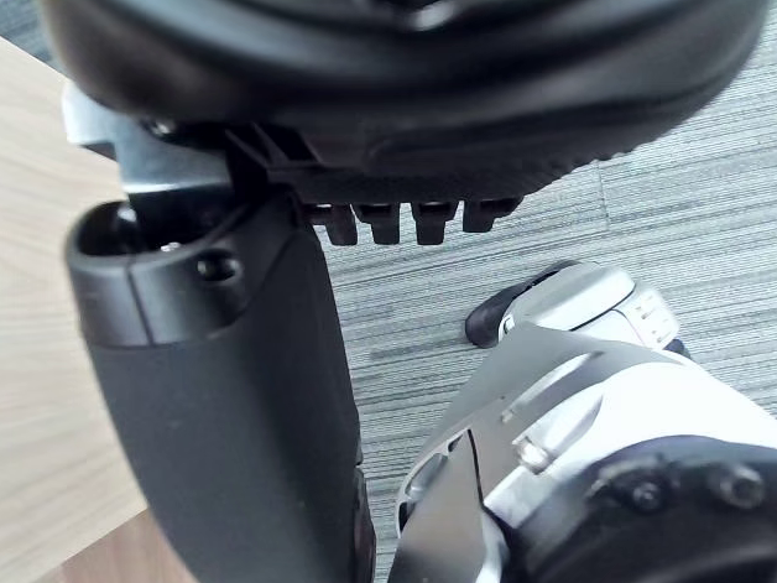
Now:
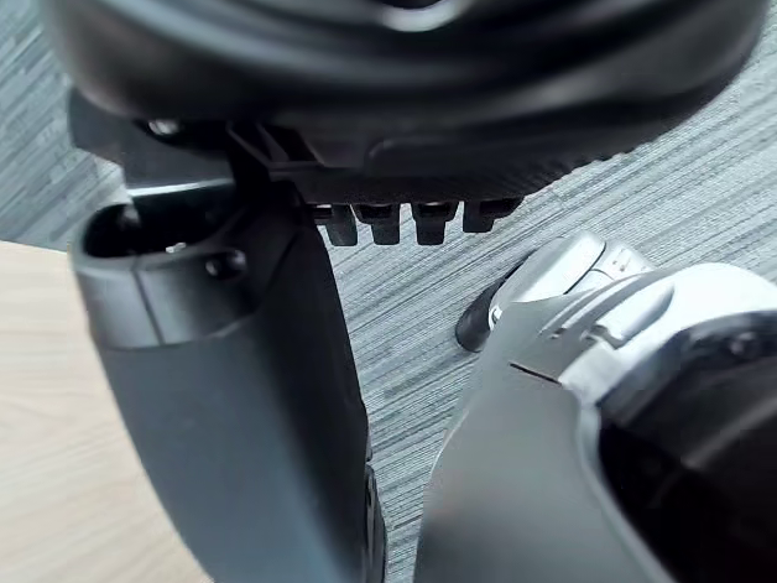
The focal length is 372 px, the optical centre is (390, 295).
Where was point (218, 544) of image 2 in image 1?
moved
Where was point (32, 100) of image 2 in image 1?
out of view
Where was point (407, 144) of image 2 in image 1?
on the gripper
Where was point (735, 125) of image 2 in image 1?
out of view
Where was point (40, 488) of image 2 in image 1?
out of view
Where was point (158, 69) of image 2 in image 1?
on the gripper
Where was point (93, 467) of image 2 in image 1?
[57, 344]
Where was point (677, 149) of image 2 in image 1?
[732, 211]
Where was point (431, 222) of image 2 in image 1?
on the gripper
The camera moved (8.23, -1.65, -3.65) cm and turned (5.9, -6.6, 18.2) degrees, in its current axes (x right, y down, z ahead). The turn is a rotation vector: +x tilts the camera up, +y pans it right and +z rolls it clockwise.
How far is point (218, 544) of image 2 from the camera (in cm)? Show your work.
Match in image 1: it moved, so can't triangulate
Depth ~ 6.0 cm
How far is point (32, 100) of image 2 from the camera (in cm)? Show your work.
Match in image 1: out of view, so can't triangulate
Depth ~ 86.9 cm
